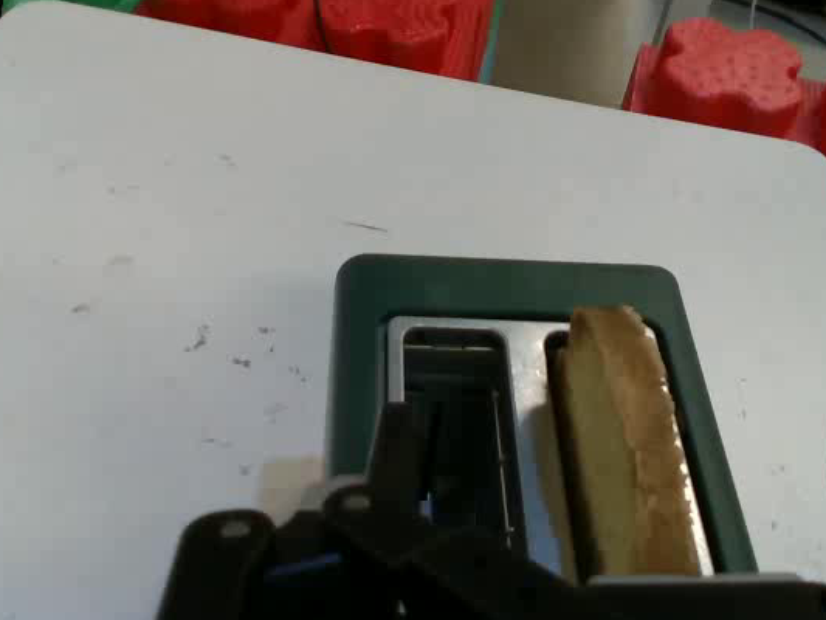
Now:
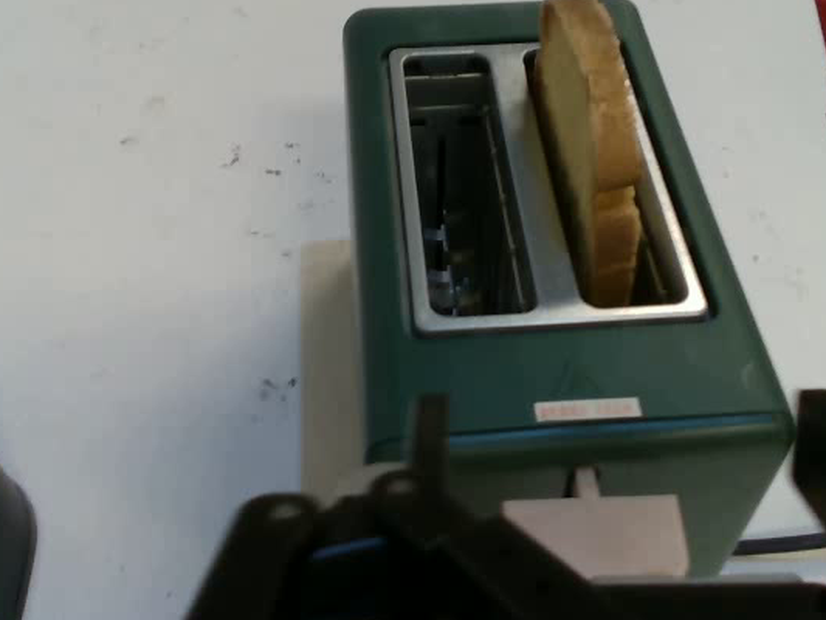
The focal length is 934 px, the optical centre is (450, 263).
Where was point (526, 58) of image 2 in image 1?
[547, 342]
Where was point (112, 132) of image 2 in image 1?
[66, 296]
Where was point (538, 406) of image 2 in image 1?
out of view
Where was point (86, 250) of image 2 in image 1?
[14, 447]
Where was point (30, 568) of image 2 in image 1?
out of view
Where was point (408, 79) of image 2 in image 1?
[407, 349]
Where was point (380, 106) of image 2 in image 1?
[371, 391]
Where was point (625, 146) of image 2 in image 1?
[676, 554]
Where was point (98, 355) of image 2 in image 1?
[9, 591]
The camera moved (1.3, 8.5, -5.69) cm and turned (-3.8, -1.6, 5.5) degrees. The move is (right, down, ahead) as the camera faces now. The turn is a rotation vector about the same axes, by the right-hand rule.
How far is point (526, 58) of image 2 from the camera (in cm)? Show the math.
Match in image 1: (547, 342)
Lens distortion: small
Corrected for the turn = (547, 342) rotated by (3.8, 1.6, -5.5) degrees = (577, 269)
Parallax in y = 269 − 58 = 211 px
Pixels from centre = 269 − 263 = 6 px
Depth = (focal length × move down − pixels from centre × move ahead) ÷ parallax = (934 × 8.5 − 6 × (-5.69)) ÷ 211 = (7939 − (-34.14)) ÷ 211 = 7973.14 ÷ 211 = 37.8 cm
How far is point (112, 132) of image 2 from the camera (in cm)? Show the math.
Match in image 1: (66, 296)
Lens distortion: small
Corrected for the turn = (66, 296) rotated by (3.8, 1.6, -5.5) degrees = (99, 269)
Parallax in y = 269 − 132 = 137 px
Pixels from centre = 269 − 263 = 6 px
Depth = (focal length × move down − pixels from centre × move ahead) ÷ parallax = (934 × 8.5 − 6 × (-5.69)) ÷ 137 = (7939 − (-34.14)) ÷ 137 = 7973.14 ÷ 137 = 58.2 cm
